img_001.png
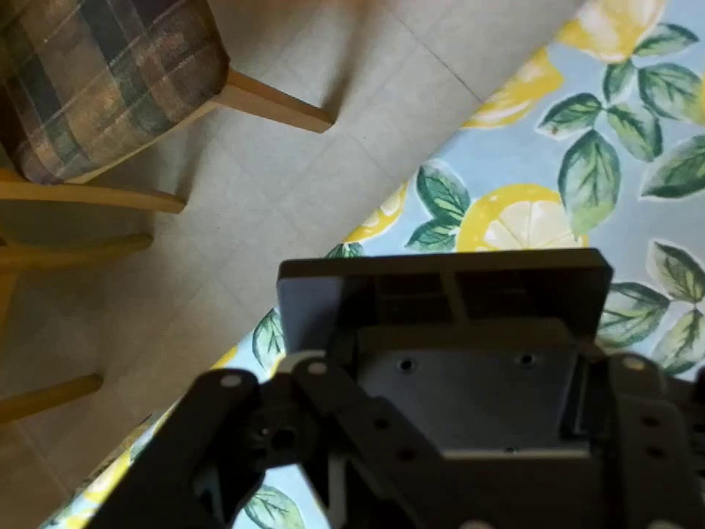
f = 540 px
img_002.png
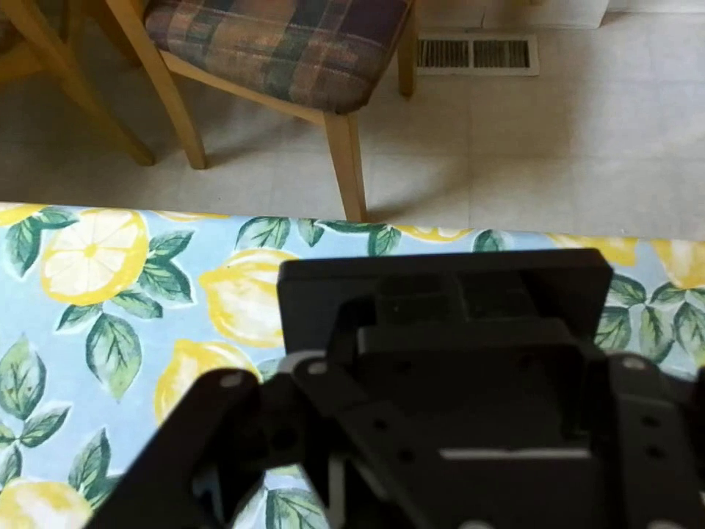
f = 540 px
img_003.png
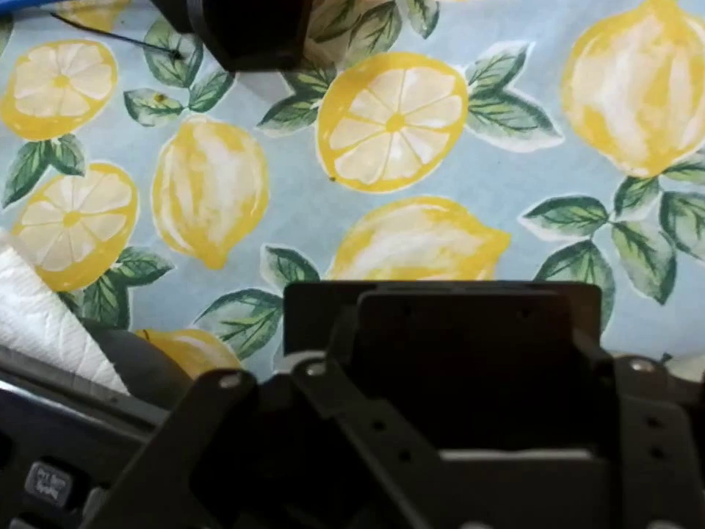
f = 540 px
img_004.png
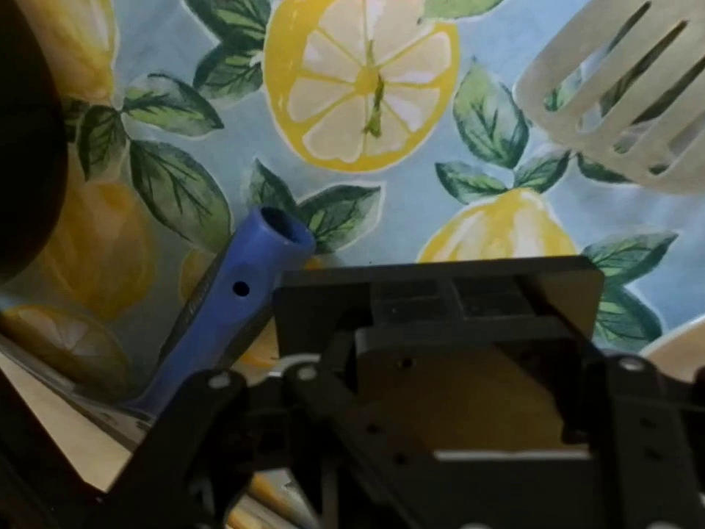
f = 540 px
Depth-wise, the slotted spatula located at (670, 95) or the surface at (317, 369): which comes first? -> surface at (317, 369)
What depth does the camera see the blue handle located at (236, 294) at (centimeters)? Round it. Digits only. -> 23
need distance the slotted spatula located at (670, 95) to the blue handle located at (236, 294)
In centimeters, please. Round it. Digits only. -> 18
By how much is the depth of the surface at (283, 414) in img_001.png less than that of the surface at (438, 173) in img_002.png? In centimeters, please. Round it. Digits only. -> 119
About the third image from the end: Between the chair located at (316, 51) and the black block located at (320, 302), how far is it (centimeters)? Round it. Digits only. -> 75
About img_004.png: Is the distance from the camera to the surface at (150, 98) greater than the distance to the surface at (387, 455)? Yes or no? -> Yes
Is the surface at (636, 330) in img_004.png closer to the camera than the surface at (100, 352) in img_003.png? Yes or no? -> No
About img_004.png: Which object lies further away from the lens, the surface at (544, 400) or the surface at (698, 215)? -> surface at (698, 215)
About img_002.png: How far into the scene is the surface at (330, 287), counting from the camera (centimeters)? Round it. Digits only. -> 17
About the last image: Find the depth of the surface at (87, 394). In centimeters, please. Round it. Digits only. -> 31
